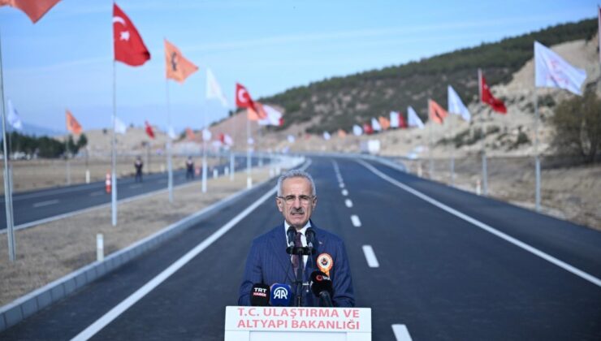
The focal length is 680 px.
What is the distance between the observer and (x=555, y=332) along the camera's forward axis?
7.55m

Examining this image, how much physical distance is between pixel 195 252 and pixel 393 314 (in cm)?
667

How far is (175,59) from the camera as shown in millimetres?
24578

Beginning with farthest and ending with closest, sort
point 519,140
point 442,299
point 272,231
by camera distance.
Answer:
point 519,140 → point 442,299 → point 272,231

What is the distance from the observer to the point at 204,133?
40.4 meters

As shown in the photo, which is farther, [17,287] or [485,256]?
[485,256]

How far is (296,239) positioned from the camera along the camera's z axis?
157 inches

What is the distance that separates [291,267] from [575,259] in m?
10.0

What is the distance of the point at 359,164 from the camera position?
2788 inches

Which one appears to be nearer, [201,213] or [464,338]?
[464,338]

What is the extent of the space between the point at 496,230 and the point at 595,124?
27560mm

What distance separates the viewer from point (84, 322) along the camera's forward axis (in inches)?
325

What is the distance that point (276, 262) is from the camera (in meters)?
4.08

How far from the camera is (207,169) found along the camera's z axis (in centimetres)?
6569

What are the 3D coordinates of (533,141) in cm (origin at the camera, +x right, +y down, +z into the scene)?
(2262, -280, 6625)

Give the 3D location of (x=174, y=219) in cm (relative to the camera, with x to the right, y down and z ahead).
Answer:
(-368, 143, 1988)

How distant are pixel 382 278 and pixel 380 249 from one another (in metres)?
3.35

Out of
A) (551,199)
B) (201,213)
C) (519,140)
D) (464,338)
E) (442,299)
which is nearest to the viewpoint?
(464,338)

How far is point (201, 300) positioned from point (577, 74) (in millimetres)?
15292

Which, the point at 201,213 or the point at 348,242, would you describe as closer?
the point at 348,242

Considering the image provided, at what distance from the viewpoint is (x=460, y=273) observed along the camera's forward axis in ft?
37.6

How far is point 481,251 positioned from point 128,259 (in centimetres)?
708

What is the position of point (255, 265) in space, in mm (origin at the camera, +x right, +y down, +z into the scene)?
(-273, 573, 4125)
